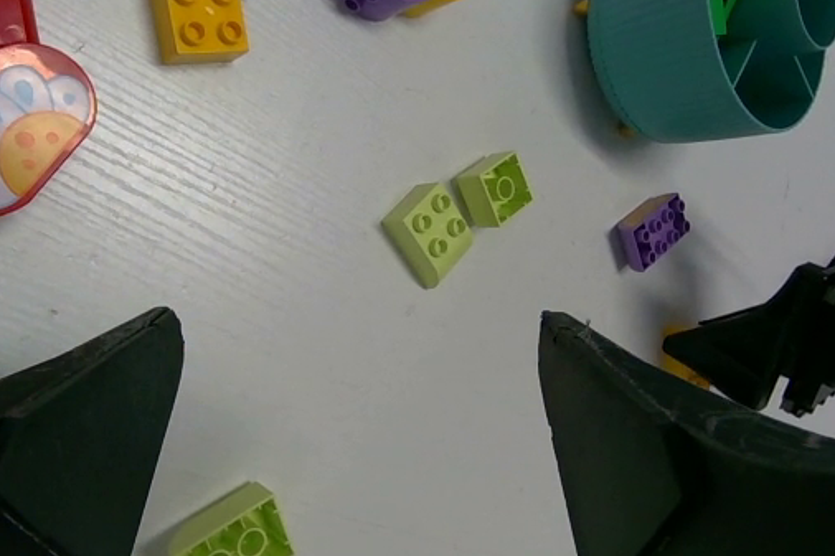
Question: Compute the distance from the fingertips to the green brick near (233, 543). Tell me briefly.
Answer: The green brick near (233, 543) is 6.6 in away.

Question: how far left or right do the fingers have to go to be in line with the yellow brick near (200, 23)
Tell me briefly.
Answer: Should be 2.6 in left.

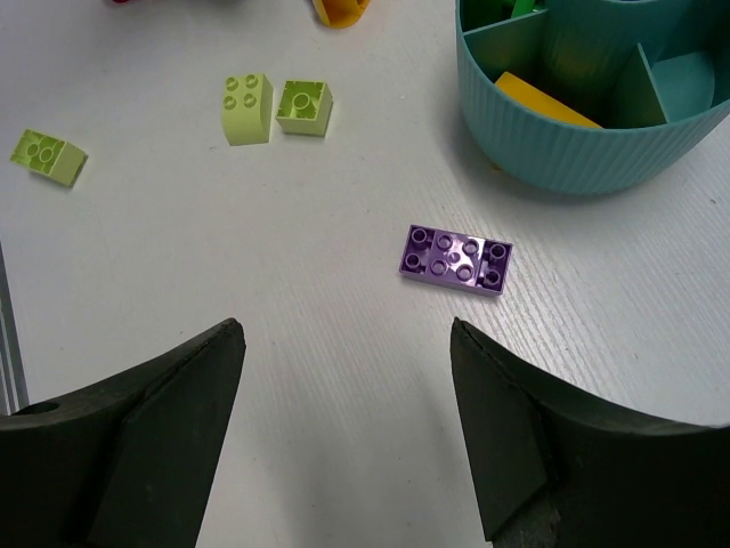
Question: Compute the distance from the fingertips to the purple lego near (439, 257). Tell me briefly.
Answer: The purple lego near (439, 257) is 5.4 in away.

